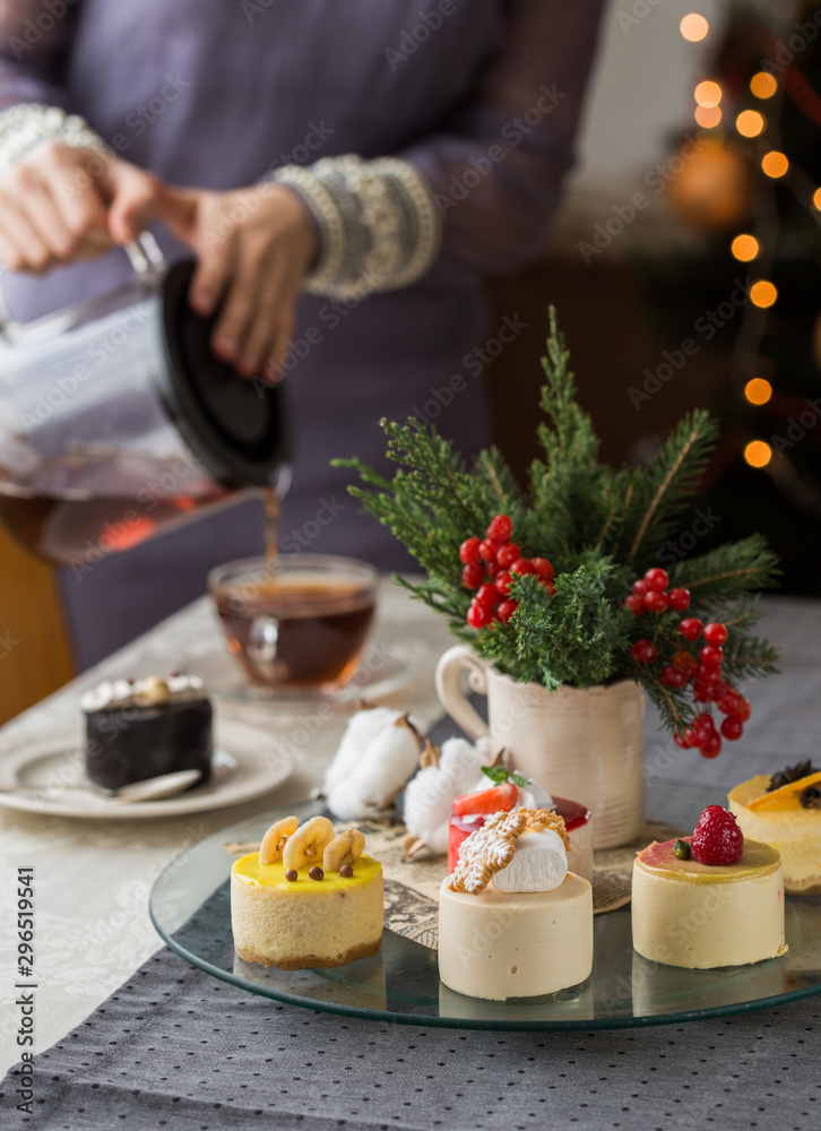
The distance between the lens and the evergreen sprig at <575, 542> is 39.3 inches.
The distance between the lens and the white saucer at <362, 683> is 50.1 inches.
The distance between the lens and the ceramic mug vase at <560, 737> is 38.0 inches.
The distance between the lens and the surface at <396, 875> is 37.3 inches.
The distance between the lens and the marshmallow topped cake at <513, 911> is 33.0 inches.
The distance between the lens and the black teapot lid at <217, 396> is 48.0 inches.
